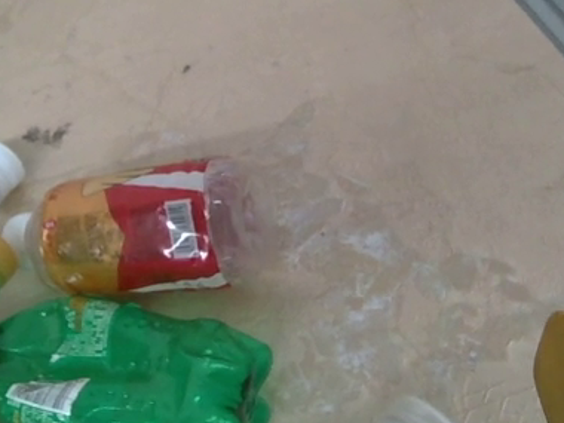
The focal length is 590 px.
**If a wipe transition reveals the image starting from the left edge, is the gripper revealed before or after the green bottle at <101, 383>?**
after

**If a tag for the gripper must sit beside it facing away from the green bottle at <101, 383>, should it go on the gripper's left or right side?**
right

